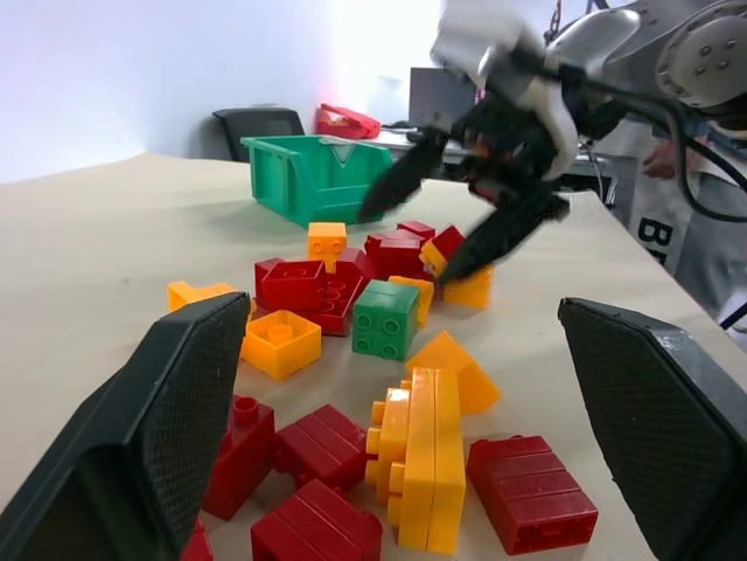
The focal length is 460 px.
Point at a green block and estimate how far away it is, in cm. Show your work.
Location: (385, 314)
Edge pixels: (380, 355), (390, 283)
Span in pixels = √((390 − 380)² + (355 − 283)²) = 73 px
True span ≈ 4.4 cm
Depth = focal length × true span / span in pixels = 460 × 4.4 / 73 = 27.7 cm
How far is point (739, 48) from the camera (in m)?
0.237
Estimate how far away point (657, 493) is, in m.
0.069
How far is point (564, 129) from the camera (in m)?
0.243
